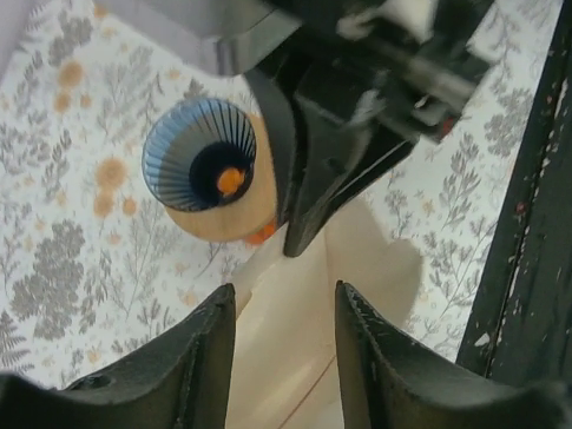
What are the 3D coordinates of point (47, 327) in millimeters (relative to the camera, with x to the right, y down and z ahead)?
(-302, 143, 578)

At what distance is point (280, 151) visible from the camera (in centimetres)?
17.9

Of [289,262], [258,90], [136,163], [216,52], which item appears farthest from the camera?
[136,163]

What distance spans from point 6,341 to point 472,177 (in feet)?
1.98

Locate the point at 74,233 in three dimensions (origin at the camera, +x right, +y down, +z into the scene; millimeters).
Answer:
(-274, 26, 599)

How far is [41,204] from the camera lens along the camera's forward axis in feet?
2.04

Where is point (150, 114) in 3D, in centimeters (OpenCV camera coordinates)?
(-17.7, -13.0, 61.2)

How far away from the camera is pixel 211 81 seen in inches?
23.65

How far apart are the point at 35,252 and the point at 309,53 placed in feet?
1.95

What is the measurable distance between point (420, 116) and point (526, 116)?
39.8 centimetres

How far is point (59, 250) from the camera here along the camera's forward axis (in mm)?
599

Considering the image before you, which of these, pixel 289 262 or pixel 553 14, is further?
pixel 553 14

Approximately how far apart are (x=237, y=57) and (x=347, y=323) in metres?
0.07

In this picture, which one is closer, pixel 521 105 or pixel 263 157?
pixel 263 157

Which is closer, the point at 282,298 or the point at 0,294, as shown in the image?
the point at 282,298

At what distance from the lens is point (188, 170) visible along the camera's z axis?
1.353 feet

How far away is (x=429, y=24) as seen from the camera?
0.12 metres

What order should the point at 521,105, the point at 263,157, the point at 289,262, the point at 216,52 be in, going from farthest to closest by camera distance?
the point at 521,105
the point at 263,157
the point at 289,262
the point at 216,52

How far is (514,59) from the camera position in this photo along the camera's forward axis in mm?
512

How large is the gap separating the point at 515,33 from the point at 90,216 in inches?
21.86

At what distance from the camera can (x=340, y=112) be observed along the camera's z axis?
12.5 centimetres

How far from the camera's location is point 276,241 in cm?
21.9

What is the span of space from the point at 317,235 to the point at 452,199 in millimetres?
306
